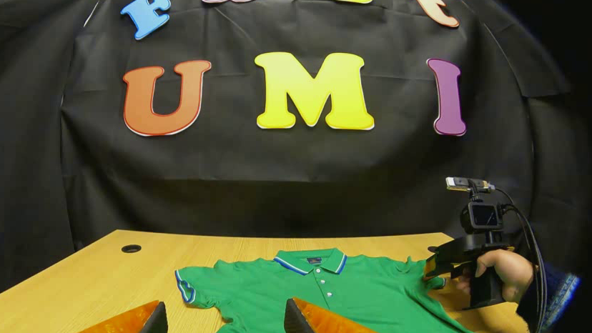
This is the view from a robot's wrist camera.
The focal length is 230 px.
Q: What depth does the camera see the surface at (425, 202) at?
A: Roughly 710mm
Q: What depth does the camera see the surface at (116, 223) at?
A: Roughly 565mm
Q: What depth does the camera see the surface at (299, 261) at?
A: Roughly 462mm
